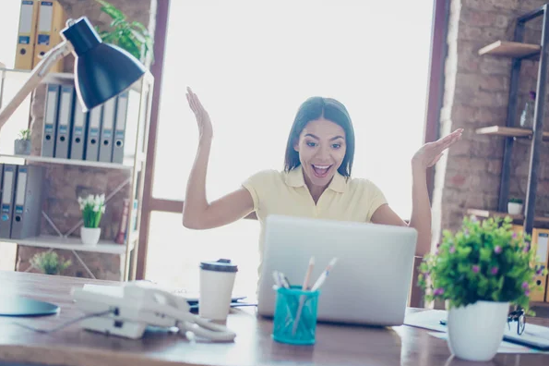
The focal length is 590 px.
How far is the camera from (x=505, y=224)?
111cm

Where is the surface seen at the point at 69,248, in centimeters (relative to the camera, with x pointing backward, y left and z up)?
(-271, 95, -30)

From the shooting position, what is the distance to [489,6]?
122 inches

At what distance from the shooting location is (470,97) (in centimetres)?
310

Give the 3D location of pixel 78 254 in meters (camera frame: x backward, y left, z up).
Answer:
(-3.02, 1.01, -0.37)

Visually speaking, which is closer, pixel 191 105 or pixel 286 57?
pixel 191 105

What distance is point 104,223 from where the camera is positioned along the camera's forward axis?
3.06 m

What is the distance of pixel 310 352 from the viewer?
106 centimetres

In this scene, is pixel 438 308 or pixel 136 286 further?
pixel 438 308

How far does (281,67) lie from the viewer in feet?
10.7

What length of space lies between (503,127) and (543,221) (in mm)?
516

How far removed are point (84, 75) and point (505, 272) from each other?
2.90ft

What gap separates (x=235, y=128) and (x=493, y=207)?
1.44m

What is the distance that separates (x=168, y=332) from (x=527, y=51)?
2473 millimetres

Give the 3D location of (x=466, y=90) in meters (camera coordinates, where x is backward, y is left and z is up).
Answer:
(-3.10, -1.01, 0.49)

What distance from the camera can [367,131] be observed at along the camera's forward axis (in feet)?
10.7

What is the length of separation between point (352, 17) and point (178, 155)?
124 cm

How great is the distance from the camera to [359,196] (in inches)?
79.8

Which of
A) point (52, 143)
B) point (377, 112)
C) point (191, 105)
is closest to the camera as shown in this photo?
point (191, 105)

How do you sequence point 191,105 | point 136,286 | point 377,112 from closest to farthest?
point 136,286
point 191,105
point 377,112

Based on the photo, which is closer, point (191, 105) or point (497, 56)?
point (191, 105)

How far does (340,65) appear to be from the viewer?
3267mm

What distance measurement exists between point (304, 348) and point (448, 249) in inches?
13.0
